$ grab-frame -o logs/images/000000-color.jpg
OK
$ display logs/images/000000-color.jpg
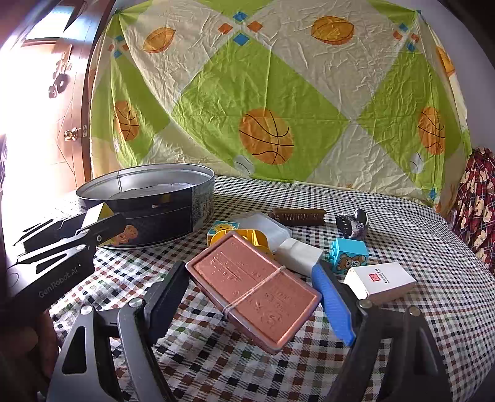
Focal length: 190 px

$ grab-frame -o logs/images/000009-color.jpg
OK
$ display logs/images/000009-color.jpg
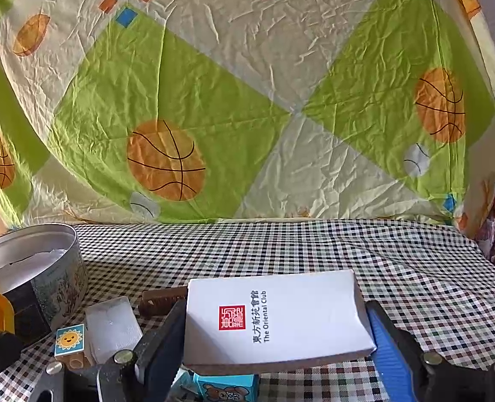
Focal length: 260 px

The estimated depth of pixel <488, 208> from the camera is 45.7cm.
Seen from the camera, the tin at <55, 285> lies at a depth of 22.4cm.
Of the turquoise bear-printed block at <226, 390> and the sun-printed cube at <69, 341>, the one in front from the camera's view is the turquoise bear-printed block.
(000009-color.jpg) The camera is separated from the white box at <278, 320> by 9.5cm.
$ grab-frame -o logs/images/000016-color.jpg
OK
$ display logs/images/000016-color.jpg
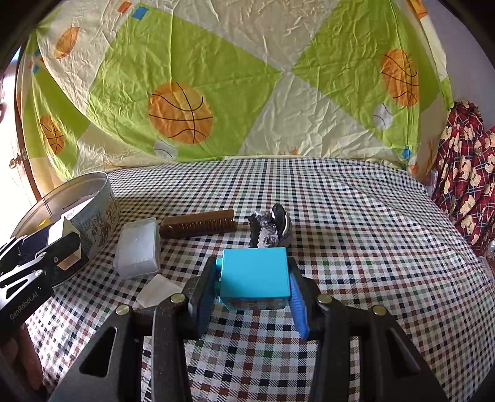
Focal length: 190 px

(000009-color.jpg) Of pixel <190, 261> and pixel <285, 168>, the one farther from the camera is pixel <285, 168>.
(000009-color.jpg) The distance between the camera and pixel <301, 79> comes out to 42.5cm.
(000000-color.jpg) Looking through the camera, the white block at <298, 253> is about 19.9cm away.
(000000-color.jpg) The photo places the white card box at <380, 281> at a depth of 14.4cm.
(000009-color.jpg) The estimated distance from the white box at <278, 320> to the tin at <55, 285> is 26.4cm.
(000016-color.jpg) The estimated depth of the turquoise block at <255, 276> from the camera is 9.8cm.
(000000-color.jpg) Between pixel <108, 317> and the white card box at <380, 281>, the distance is 21.1cm.
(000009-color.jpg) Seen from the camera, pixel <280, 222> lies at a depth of 50.6cm.
